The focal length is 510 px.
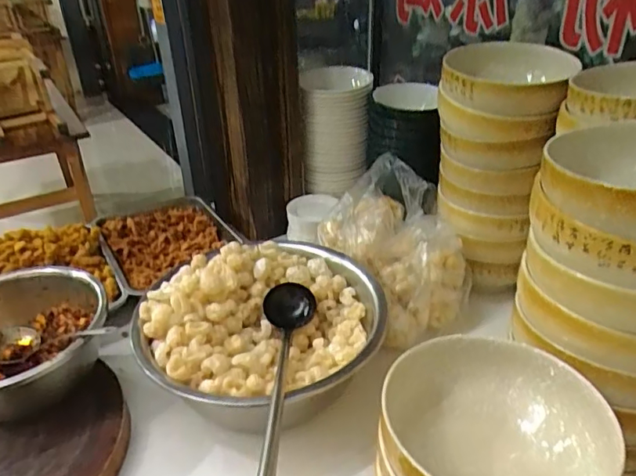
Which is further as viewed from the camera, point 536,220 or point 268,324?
point 268,324

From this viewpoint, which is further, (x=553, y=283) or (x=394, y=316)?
(x=394, y=316)

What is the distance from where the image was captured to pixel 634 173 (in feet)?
1.84

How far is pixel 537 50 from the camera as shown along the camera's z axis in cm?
83.7

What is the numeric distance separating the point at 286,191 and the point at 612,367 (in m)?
0.75

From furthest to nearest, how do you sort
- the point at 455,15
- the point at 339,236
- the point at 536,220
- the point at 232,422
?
the point at 455,15 → the point at 339,236 → the point at 232,422 → the point at 536,220

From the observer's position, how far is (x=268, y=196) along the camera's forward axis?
43.76 inches

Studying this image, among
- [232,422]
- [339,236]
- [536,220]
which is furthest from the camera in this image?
[339,236]

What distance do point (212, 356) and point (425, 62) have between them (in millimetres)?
804

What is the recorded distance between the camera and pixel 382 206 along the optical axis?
2.775ft

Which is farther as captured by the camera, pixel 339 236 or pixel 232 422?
pixel 339 236

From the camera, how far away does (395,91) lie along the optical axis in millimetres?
1058

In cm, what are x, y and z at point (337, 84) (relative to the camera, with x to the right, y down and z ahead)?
(4.1, -31.5, 105.5)

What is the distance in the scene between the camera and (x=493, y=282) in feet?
2.96

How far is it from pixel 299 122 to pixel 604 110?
0.60 meters

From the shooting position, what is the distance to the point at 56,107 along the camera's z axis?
6.702 ft

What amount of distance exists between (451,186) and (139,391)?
0.61 m

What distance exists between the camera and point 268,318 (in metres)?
0.80

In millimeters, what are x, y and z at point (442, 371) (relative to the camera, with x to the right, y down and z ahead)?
(135, 144, 553)

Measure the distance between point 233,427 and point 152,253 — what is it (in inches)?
19.10

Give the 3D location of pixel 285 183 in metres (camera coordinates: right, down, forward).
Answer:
(-0.070, -0.117, 1.108)

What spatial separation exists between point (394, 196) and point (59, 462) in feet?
2.36

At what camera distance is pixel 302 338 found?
0.77 metres
